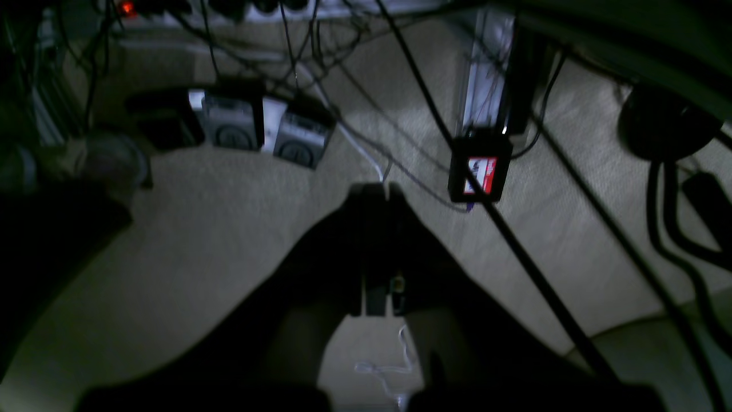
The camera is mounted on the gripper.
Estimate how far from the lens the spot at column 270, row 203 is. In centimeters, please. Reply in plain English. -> Looking through the camera, the spot at column 270, row 203 is about 60.5 centimeters away.
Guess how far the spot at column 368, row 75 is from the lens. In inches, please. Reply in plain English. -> The estimated depth of the spot at column 368, row 75 from the camera is 19.1 inches.
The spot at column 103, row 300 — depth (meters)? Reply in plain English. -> From the lens, the spot at column 103, row 300 is about 0.771 meters away.
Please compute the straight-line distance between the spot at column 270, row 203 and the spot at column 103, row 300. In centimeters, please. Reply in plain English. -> The spot at column 270, row 203 and the spot at column 103, row 300 sit about 56.1 centimeters from each other.
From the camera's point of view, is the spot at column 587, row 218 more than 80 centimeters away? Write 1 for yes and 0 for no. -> 0
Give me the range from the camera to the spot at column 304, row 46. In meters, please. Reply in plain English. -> The z-distance from the camera to the spot at column 304, row 46 is 0.463 meters.
